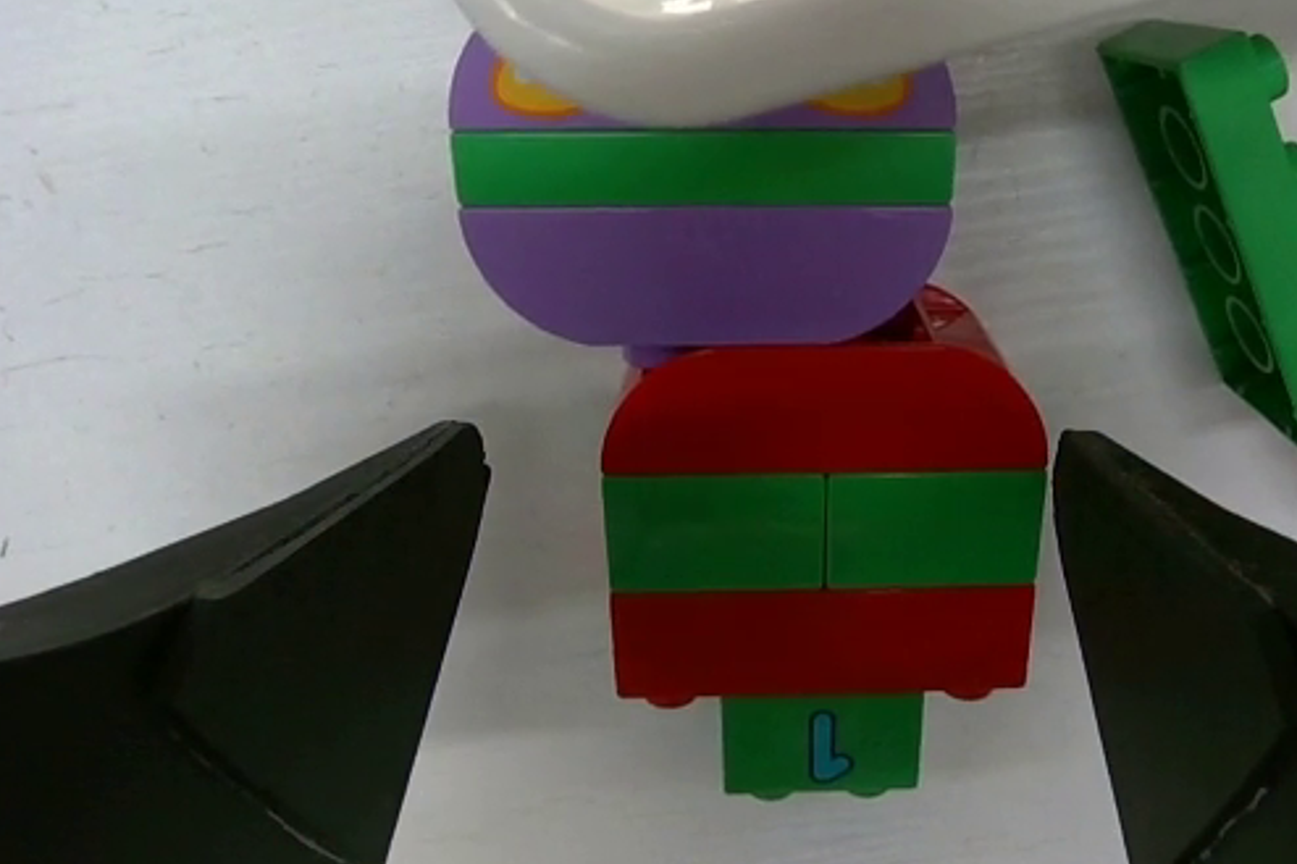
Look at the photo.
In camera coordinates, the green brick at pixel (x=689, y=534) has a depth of 5.8 inches.
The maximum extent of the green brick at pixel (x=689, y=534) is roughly 1.2 inches.
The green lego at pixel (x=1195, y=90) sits 5.1 inches from the camera.
